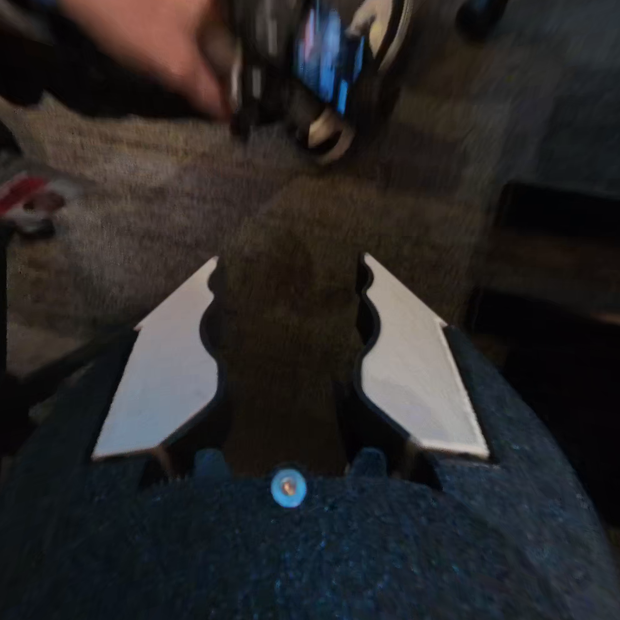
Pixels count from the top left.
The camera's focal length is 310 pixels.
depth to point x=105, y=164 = 57.5 centimeters
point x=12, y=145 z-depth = 57.0 centimeters
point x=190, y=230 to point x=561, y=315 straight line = 67.0 centimeters
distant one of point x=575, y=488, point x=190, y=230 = point x=190, y=230
